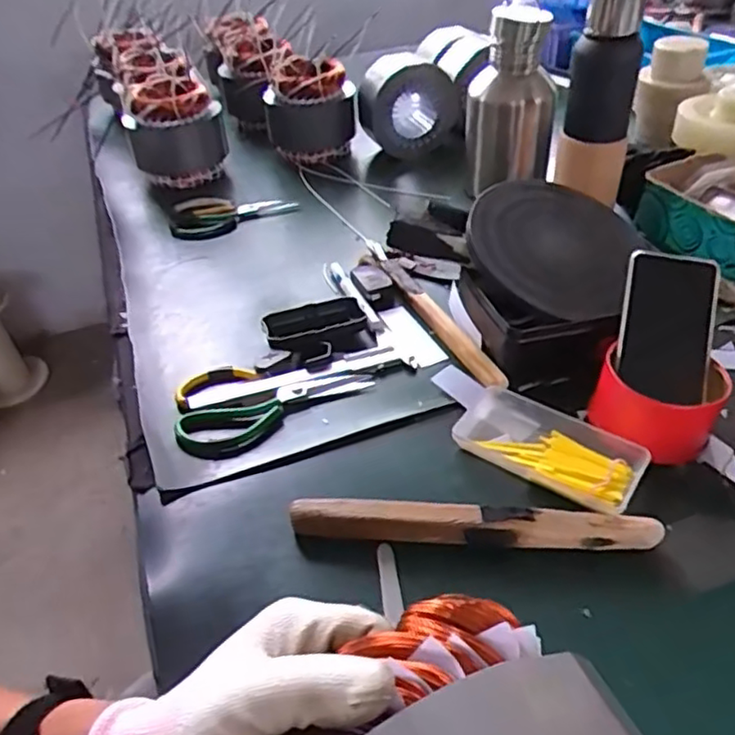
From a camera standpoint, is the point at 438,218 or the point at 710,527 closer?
the point at 710,527

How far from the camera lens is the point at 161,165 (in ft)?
3.53

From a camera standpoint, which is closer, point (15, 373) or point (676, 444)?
point (676, 444)

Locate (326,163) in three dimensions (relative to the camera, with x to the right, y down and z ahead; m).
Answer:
(-0.071, -0.356, 1.128)

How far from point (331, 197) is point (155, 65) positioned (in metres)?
0.42

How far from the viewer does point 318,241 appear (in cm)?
90.7

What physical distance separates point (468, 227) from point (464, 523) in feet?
1.10

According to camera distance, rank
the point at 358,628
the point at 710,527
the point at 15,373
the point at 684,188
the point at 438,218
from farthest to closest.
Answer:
the point at 15,373 → the point at 684,188 → the point at 438,218 → the point at 710,527 → the point at 358,628

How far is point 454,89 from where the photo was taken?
1.09 meters

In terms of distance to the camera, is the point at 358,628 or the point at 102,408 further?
the point at 102,408

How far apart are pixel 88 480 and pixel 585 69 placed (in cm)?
140.0

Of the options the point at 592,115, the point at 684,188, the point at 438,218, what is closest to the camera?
the point at 438,218

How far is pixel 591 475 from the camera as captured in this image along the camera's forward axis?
1.799 feet

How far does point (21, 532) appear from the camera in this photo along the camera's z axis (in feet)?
4.90

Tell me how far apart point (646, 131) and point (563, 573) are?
0.93 meters

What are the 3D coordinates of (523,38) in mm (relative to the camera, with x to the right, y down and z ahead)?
(208, -438, 863)

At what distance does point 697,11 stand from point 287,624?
2.01 m

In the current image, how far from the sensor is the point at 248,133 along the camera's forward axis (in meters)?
1.24

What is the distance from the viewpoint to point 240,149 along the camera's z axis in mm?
1137

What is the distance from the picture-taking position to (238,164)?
1.11 m

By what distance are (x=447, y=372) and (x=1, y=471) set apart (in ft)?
4.62

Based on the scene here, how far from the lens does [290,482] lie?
0.57m

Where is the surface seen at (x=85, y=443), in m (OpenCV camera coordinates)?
(-0.721, 0.194, 1.656)
